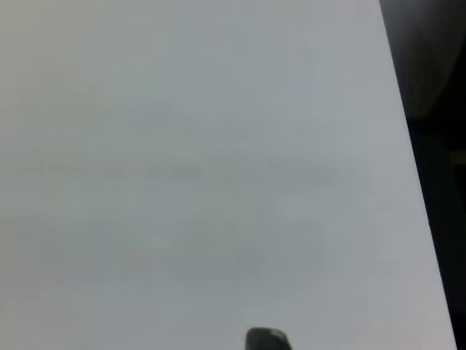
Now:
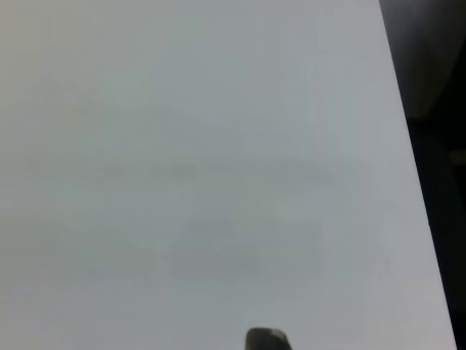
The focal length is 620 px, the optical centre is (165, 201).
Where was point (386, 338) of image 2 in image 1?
[385, 337]
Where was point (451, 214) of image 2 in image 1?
[451, 214]
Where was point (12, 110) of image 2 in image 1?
[12, 109]
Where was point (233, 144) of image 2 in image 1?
[232, 144]
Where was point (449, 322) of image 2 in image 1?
[448, 322]
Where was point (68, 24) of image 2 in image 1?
[68, 23]
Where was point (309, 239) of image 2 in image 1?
[308, 239]
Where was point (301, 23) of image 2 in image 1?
[301, 22]
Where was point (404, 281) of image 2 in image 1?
[403, 281]
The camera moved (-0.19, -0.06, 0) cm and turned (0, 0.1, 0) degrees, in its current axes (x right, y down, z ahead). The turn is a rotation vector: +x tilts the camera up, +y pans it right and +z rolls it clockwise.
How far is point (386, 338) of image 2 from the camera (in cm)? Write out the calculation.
In image 1: (385, 337)
Lens distortion: small
With the camera's turn undone = (385, 337) rotated by (0, -0.1, 0) degrees = (384, 337)
Disparity in x = 384 - 386 = -2 px, too small to triangulate
Estimated depth ≈ 48.3 cm
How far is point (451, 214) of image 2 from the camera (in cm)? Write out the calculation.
In image 1: (451, 214)
Lens distortion: small
With the camera's turn undone = (451, 214) rotated by (0, -0.1, 0) degrees = (450, 214)
Disparity in x = 450 - 451 = -1 px, too small to triangulate
Estimated depth ≈ 76.2 cm
